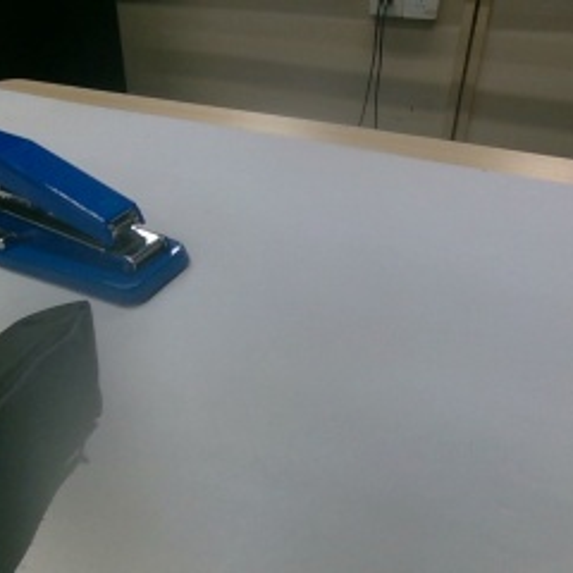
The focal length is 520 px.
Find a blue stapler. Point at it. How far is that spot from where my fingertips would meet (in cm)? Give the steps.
Where the fingertips would meet: pixel (334, 316), depth ≈ 11.2 cm
Blue stapler: pixel (53, 225), depth ≈ 26.5 cm
Forward = object depth - fingertip depth = 26.5 - 11.2 = 15.3 cm
Right of the fingertips ≈ -13.1 cm
Down from the fingertips ≈ -3.7 cm
Distance = √(forward² + right² + down²) = √(15.3² + (-13.1)² + (-3.7)²) = 20.5 cm
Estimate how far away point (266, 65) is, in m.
1.476
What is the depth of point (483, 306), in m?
0.247
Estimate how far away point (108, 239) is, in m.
0.247
